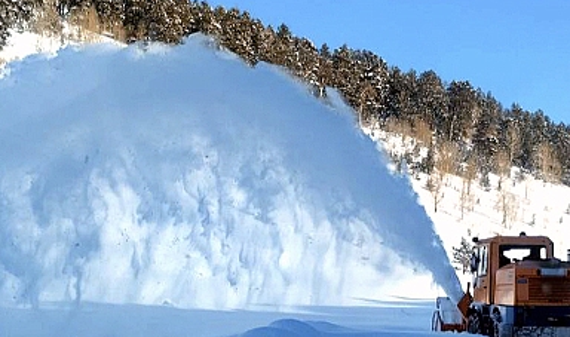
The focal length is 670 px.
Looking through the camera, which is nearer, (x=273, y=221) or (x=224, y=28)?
(x=273, y=221)

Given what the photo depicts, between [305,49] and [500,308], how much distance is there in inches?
2379

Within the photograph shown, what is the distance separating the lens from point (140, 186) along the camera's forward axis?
1530 centimetres

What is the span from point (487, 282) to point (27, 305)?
29.6ft

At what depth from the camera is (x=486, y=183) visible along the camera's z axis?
75.1m

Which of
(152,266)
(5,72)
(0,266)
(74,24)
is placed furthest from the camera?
(74,24)

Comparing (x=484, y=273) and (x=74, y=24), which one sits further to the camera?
(x=74, y=24)

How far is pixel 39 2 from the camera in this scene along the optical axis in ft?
189

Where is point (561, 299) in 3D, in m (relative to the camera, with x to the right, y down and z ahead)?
(5.23, 2.47, 12.28)

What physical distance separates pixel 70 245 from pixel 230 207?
5.17 metres

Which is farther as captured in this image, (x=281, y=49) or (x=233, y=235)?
(x=281, y=49)

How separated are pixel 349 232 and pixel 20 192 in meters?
8.90

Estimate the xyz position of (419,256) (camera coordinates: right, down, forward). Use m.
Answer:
(2.75, 1.79, 13.57)

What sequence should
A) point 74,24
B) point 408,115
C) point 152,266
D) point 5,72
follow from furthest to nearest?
point 408,115 → point 74,24 → point 152,266 → point 5,72

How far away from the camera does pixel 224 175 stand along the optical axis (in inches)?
675

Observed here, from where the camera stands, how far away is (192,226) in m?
16.7

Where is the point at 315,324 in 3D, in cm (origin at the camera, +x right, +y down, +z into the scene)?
(55, 281, 1204)

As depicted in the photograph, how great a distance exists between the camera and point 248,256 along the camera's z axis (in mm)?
18270

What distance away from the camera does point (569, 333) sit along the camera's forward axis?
1194cm

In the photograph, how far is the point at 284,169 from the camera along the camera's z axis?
57.0 feet

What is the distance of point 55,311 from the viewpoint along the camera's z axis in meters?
12.4

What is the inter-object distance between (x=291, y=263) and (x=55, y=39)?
41.9m

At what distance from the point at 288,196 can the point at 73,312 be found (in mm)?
7078
